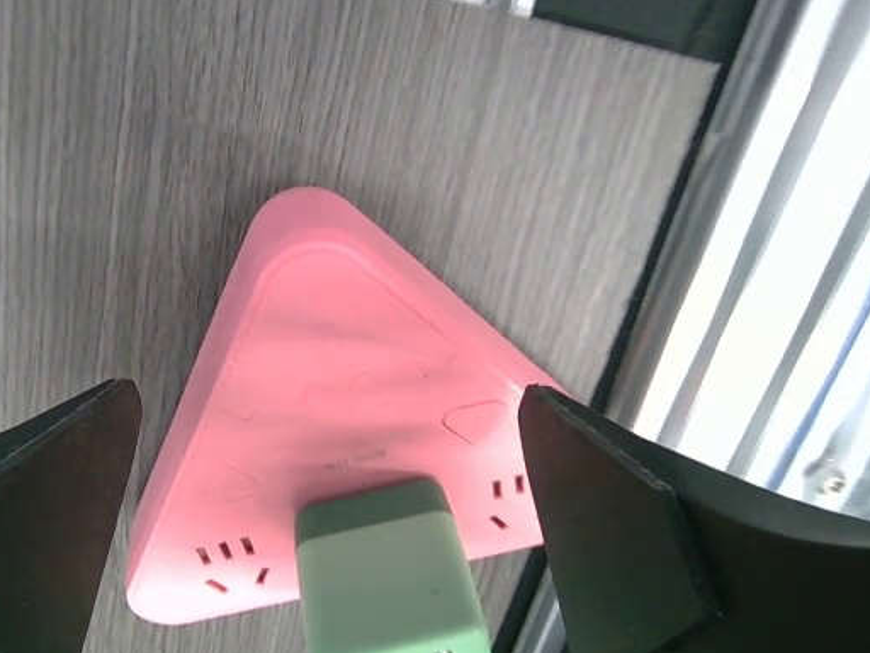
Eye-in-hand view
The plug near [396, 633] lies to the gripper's right.
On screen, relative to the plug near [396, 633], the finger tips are higher.
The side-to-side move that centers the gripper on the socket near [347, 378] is 0.5 centimetres to the right.
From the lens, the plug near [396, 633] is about 14.4 centimetres away.
